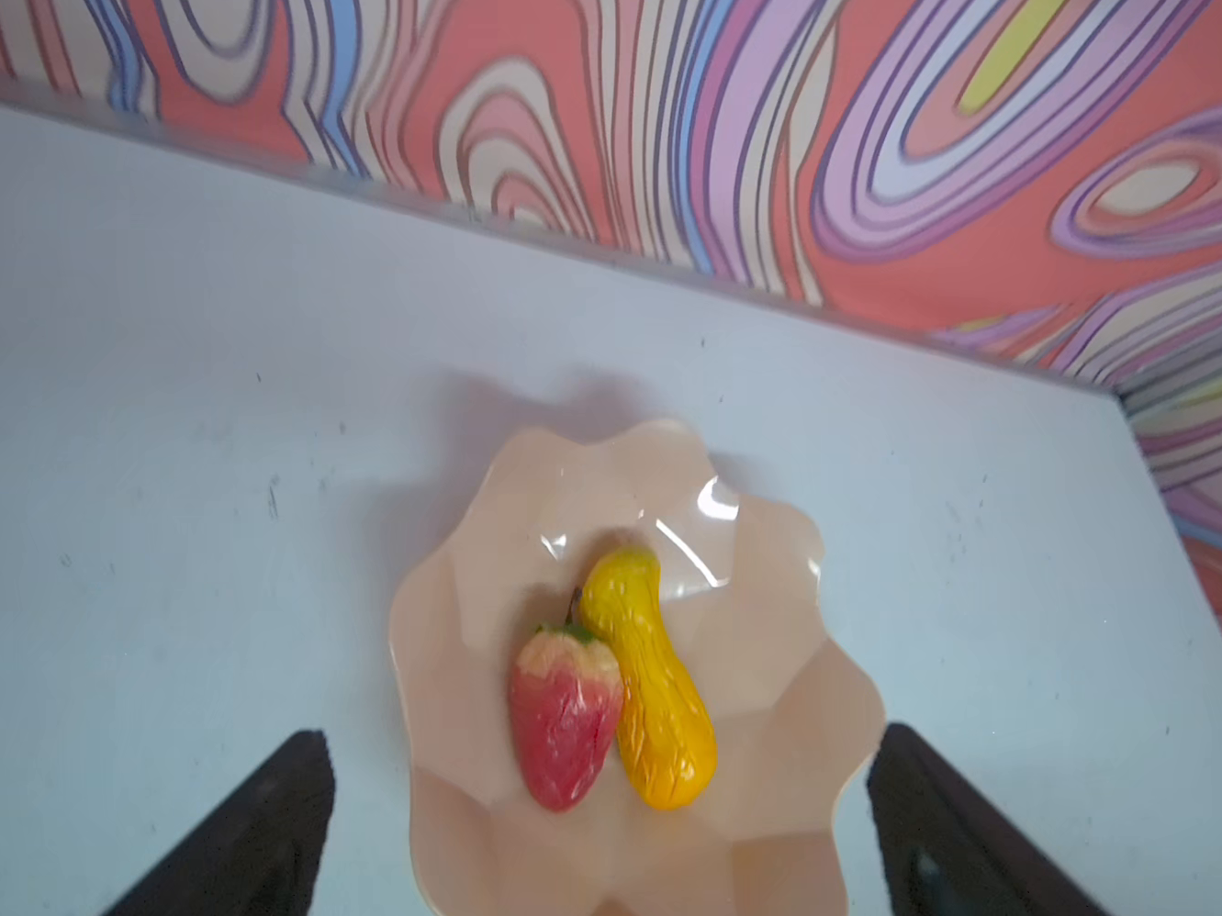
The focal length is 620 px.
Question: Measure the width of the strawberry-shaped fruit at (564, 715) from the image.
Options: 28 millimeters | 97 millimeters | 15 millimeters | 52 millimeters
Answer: 52 millimeters

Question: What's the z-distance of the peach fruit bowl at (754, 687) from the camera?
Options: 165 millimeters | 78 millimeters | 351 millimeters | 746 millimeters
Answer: 351 millimeters

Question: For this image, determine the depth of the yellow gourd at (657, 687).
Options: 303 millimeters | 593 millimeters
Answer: 303 millimeters

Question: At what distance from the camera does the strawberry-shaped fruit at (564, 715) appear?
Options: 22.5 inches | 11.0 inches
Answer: 11.0 inches

